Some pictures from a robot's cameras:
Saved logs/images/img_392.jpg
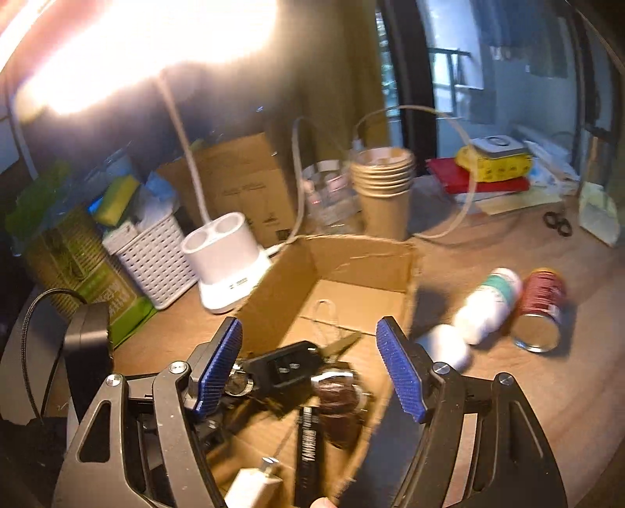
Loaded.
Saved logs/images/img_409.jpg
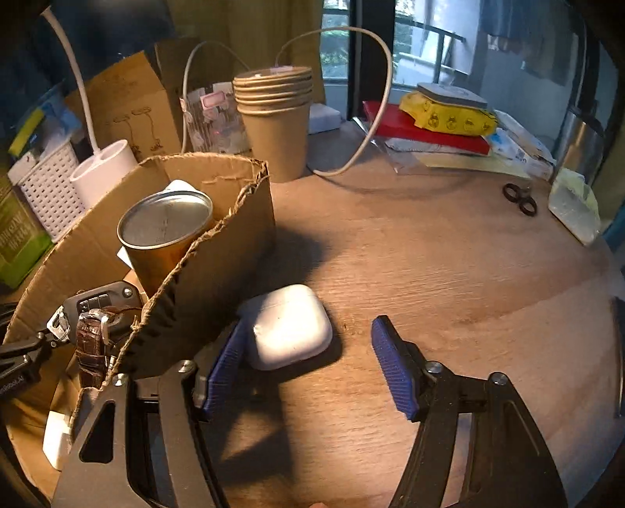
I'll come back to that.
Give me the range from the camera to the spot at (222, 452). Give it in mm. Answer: 95 mm
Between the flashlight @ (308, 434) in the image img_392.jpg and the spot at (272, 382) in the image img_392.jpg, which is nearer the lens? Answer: the flashlight @ (308, 434) in the image img_392.jpg
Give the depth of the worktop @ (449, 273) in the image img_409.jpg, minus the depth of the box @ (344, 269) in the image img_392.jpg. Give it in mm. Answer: -92 mm
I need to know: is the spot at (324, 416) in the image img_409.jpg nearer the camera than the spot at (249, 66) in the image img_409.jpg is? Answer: yes
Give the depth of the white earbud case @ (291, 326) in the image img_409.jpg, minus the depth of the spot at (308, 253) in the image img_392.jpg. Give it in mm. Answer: -134 mm
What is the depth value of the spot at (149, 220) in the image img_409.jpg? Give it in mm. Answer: 104 mm
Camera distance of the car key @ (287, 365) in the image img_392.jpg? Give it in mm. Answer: 177 mm
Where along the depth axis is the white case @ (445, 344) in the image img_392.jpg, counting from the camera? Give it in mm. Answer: 170 mm
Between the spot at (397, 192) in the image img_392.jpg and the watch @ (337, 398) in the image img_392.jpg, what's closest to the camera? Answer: the watch @ (337, 398) in the image img_392.jpg
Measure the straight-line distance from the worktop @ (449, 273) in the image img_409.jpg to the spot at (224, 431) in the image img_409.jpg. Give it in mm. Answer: 188 mm
